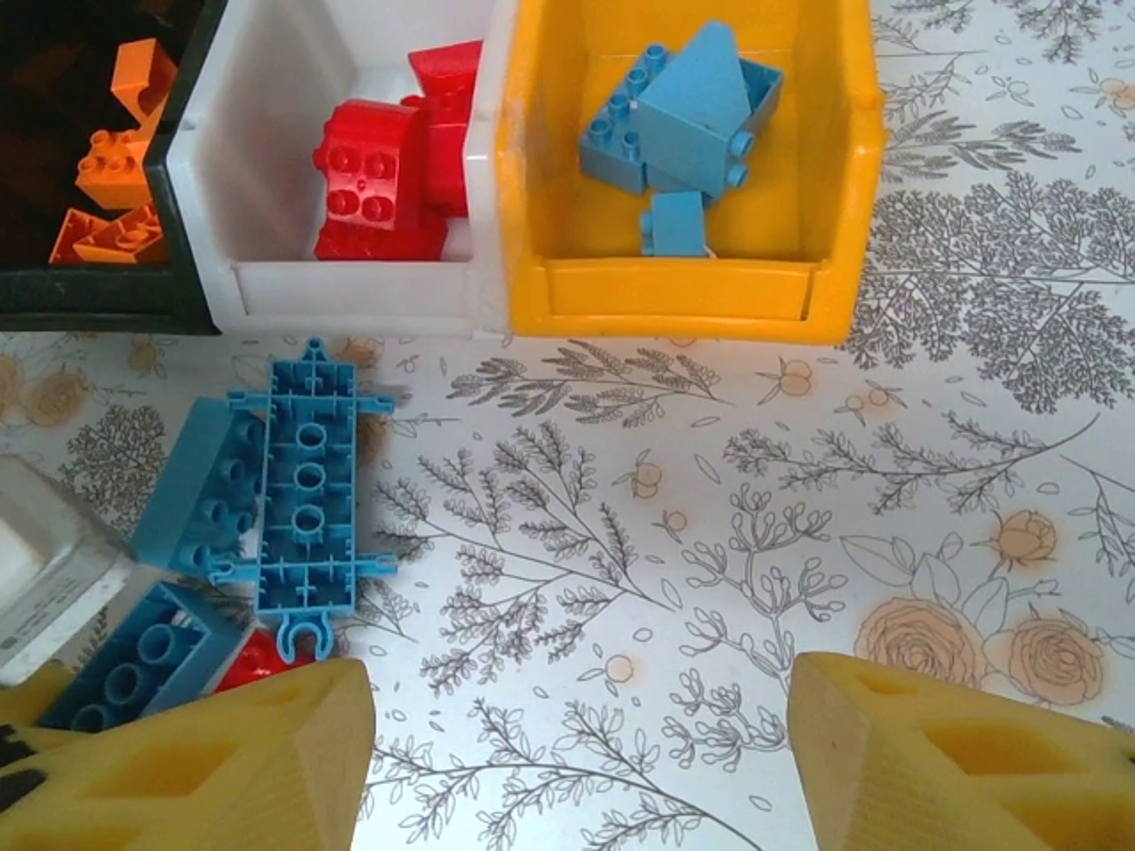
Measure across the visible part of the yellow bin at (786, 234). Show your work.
Actual size ≈ 11.8 cm
Opposite edges: (499, 171), (876, 171)
Size in the image = 876 − 499 = 377 px
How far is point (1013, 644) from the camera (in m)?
0.221
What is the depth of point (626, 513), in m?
0.254
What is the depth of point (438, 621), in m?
0.249
